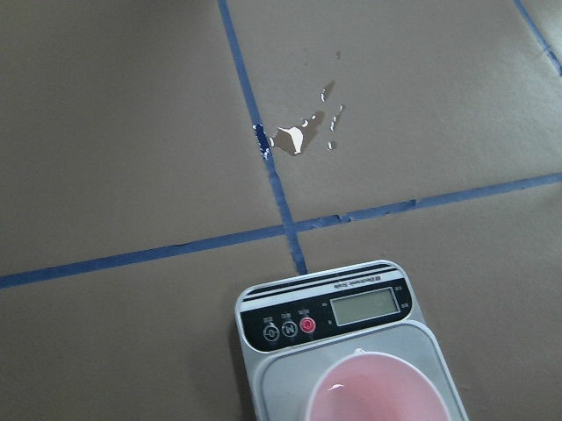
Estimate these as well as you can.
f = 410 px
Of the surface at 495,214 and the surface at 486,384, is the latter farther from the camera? nope
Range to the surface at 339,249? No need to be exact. About 372 mm from the camera.
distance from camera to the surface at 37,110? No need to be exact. Estimated at 390 mm.
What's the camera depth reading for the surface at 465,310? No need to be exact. That's 365 mm.
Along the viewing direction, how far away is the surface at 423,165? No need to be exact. The camera is 422 mm from the surface at 423,165.
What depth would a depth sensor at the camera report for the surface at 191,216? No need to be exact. Depth: 367 mm.
